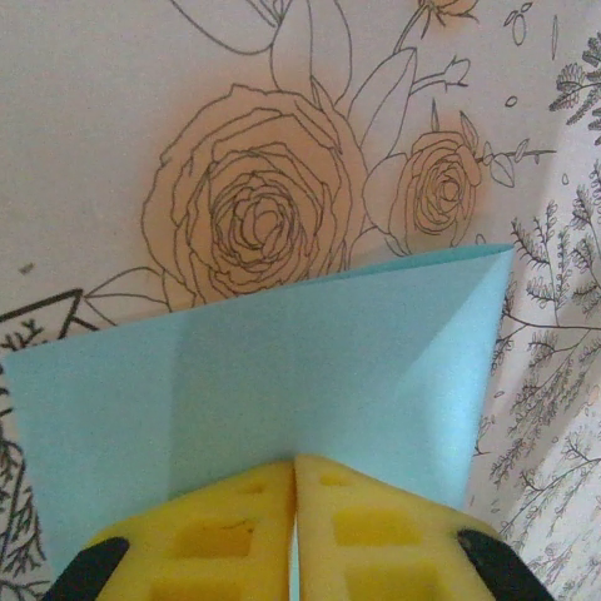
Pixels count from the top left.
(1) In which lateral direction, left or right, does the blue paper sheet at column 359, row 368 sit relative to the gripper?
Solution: Right
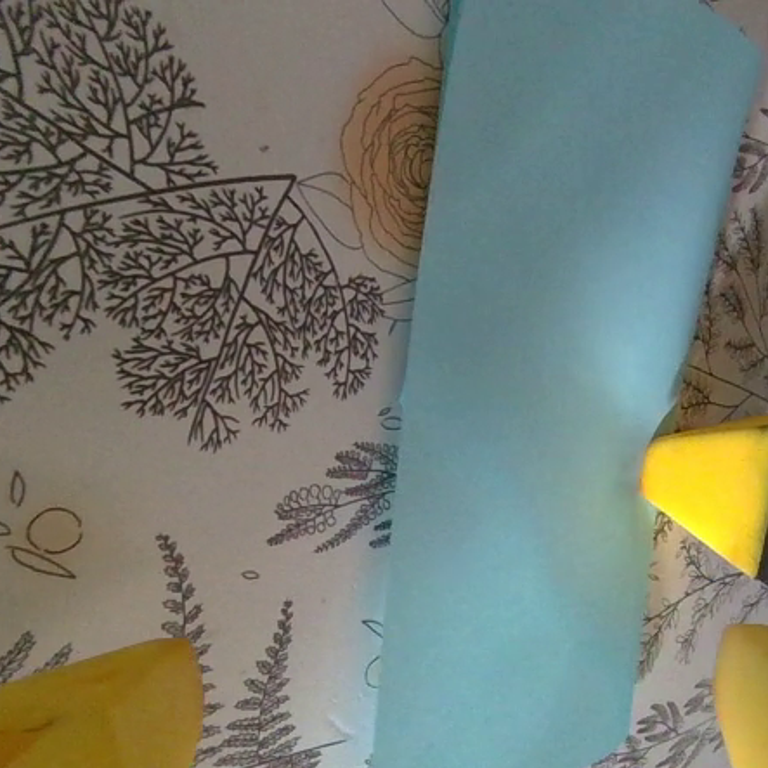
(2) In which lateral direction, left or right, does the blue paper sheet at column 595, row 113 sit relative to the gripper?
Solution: Right
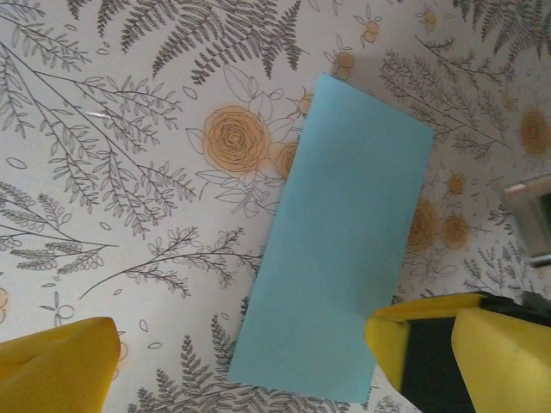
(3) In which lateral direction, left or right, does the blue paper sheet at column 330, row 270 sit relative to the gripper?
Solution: Right
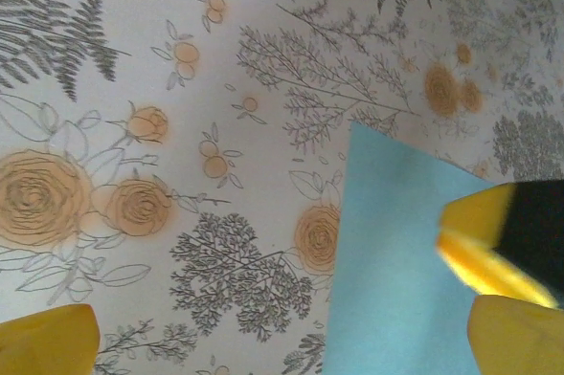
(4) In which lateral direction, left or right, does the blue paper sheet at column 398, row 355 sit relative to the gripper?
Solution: Right
